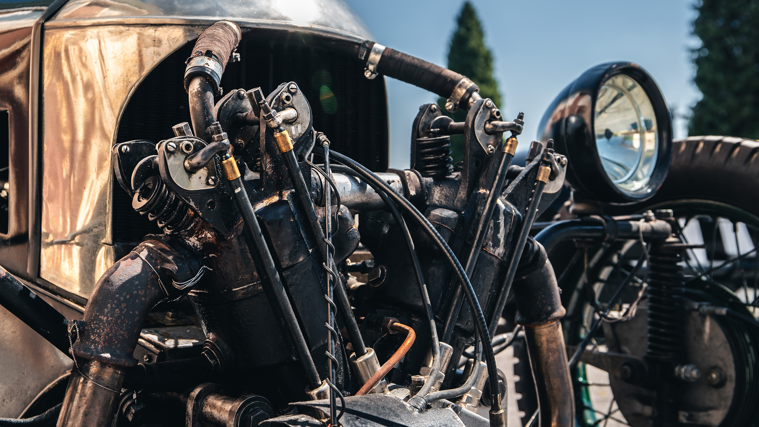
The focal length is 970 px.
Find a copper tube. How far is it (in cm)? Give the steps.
Location: (392, 359)
Edge pixels: (360, 395), (411, 329)
Apparent size = sqrt((411 - 360)^2 + (395 - 329)^2) = 83 px
Physical size: about 8.4 cm
Distance = focal length * physical size / apparent size = 970 * 8.4 / 83 = 98.2 cm
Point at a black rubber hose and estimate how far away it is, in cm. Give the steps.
Location: (419, 278)
Edge pixels: (346, 167), (435, 381)
Apparent size = sqrt((435 - 346)^2 + (381 - 167)^2) = 232 px
Physical size: about 24.6 cm
Distance = focal length * physical size / apparent size = 970 * 24.6 / 232 = 102.9 cm
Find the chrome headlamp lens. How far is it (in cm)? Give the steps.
Location: (612, 133)
Edge pixels: (594, 67), (629, 202)
Apparent size = sqrt((629 - 594)^2 + (202 - 67)^2) = 139 px
Physical size: about 19.7 cm
Distance = focal length * physical size / apparent size = 970 * 19.7 / 139 = 137.5 cm
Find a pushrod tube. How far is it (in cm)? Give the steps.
Location: (269, 268)
Edge pixels: (226, 156), (317, 386)
Apparent size = sqrt((317 - 226)^2 + (386 - 156)^2) = 247 px
Physical size: about 23.7 cm
Distance = focal length * physical size / apparent size = 970 * 23.7 / 247 = 93.1 cm
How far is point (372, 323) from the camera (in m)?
1.07
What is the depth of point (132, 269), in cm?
91.2
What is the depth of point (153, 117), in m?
1.14
